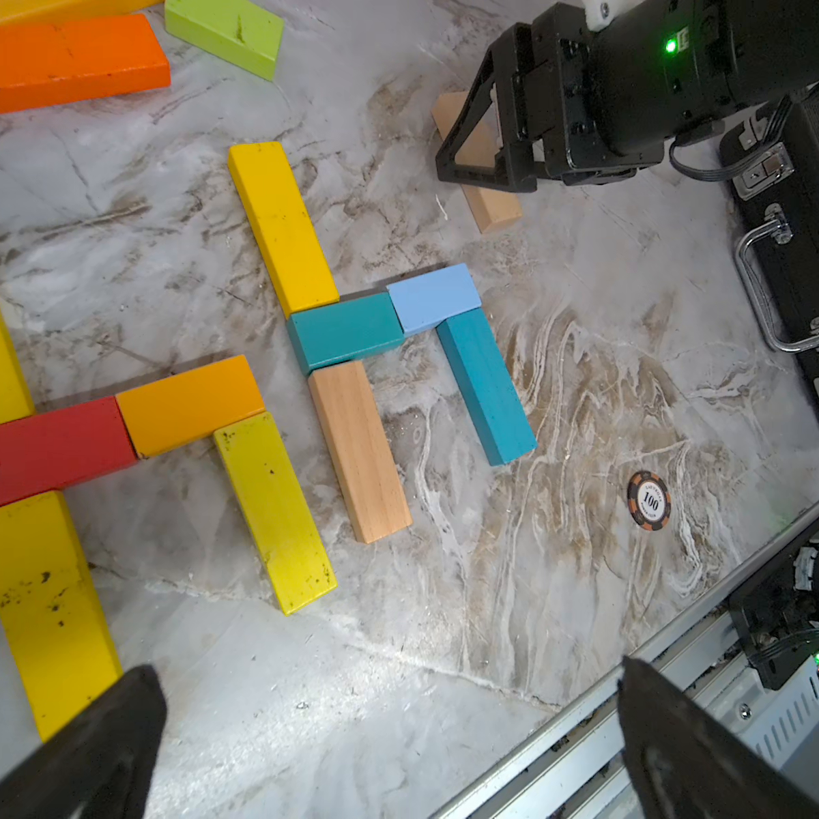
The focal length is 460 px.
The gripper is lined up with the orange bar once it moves 15.8 centimeters to the left and 13.6 centimeters up.
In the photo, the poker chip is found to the right of the gripper.
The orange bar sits 22.3 centimeters from the camera.
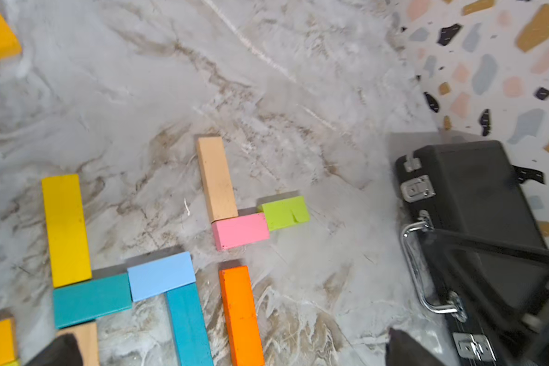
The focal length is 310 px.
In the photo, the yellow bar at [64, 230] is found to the left of the gripper.
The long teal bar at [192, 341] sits 28.4 centimeters from the camera.
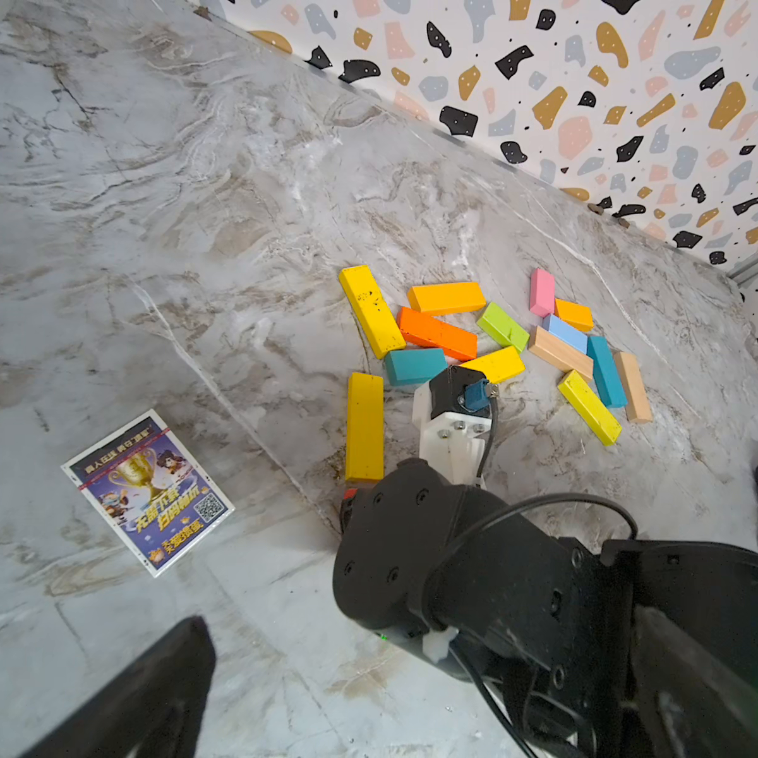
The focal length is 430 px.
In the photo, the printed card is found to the left of the gripper.
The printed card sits 27.9 centimeters from the camera.
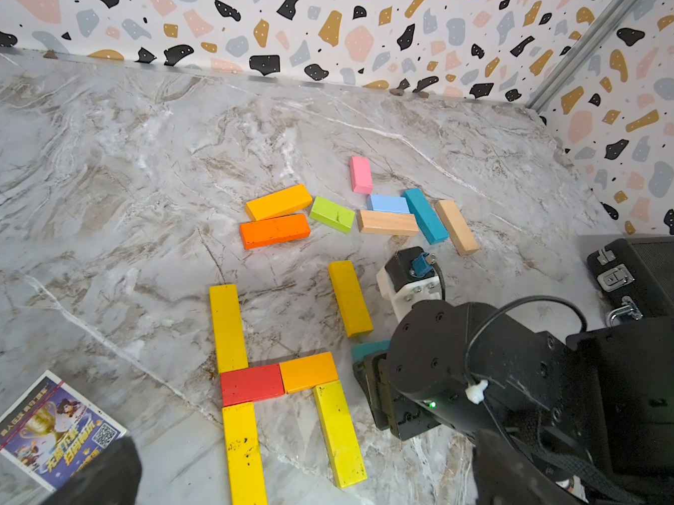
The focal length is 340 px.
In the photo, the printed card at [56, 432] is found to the left of the gripper.
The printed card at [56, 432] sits 27.8 centimeters from the camera.
